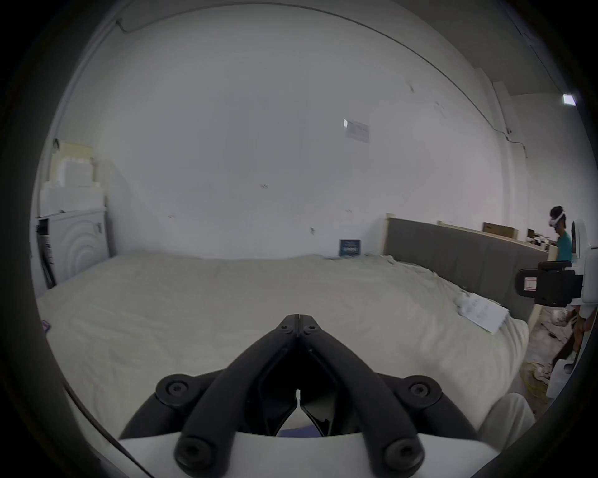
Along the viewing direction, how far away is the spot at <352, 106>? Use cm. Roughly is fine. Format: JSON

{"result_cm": 111}

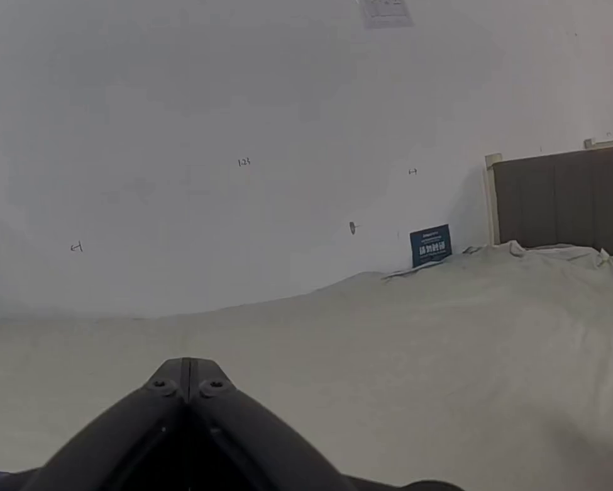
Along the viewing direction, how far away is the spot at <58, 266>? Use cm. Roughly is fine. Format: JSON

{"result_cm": 107}

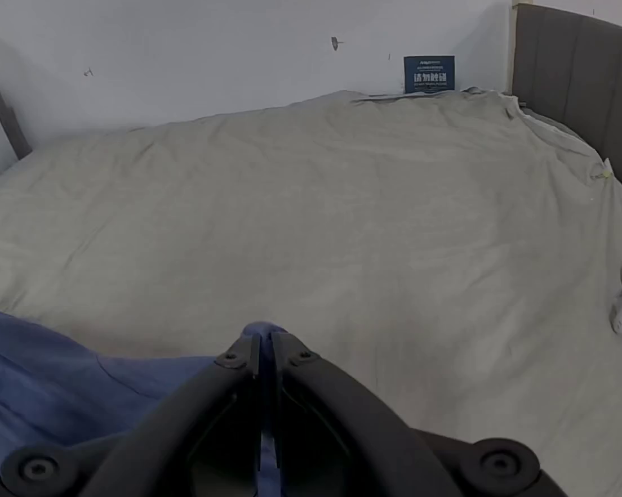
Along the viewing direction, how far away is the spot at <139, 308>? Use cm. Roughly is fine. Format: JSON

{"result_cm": 41}

